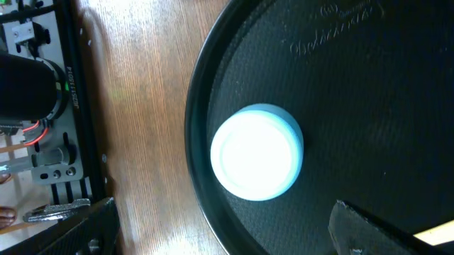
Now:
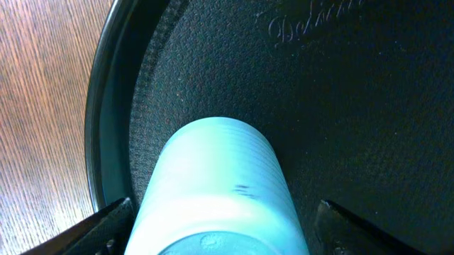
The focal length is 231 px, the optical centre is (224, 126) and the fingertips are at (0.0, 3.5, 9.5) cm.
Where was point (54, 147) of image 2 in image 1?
[164, 127]
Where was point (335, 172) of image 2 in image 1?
[346, 139]
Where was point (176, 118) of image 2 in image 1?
[235, 106]
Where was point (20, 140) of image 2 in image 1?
[147, 123]
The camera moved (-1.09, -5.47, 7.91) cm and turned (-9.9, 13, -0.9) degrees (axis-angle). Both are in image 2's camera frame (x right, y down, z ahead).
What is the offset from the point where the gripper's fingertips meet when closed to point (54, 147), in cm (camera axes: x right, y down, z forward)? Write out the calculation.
In image 1: (164, 127)
Lens distortion: small
With the camera's turn undone = (164, 127) rotated by (9.9, -13, 0.9) degrees = (102, 83)
Disparity in y = 83 - 147 = -64 px
Pixels from centre = 83 - 126 = -43 px
Depth = (focal length · move down - pixels from centre · move ahead) / disparity = (231 · (-5.47) - (-43) · 7.91) / (-64) = (-1263.57 - (-340.13)) / (-64) = -923.44 / (-64) = 14.4 cm
Right of the camera = (x - centre x) · depth / focal length = (54 - 224) · 14.4 / 231 = -10.6 cm
Down from the camera = (y - centre y) · depth / focal length = (147 - 126) · 14.4 / 231 = 1.3 cm
Offset = (right, down, depth) - fingertips = (-10.6, 1.3, 14.4) - (0.0, 3.5, 9.5) = (-10.6, -2.2, 4.9) cm
Between the fingers? no
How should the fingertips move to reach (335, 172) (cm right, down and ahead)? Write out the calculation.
In image 1: (346, 139)
Lens distortion: small
With the camera's turn undone = (346, 139) rotated by (9.9, -13, 0.9) degrees = (286, 101)
Disparity in y = 101 - 172 = -71 px
Pixels from centre = 101 - 126 = -25 px
Depth = (focal length · move down - pixels from centre · move ahead) / disparity = (231 · (-5.47) - (-25) · 7.91) / (-71) = (-1263.57 - (-197.75)) / (-71) = -1065.82 / (-71) = 15.0 cm
Right of the camera = (x - centre x) · depth / focal length = (335 - 224) · 15.0 / 231 = 7.2 cm
Down from the camera = (y - centre y) · depth / focal length = (172 - 126) · 15.0 / 231 = 3.0 cm
Offset = (right, down, depth) - fingertips = (7.2, 3.0, 15.0) - (0.0, 3.5, 9.5) = (7.2, -0.5, 5.5) cm
Between the fingers? no
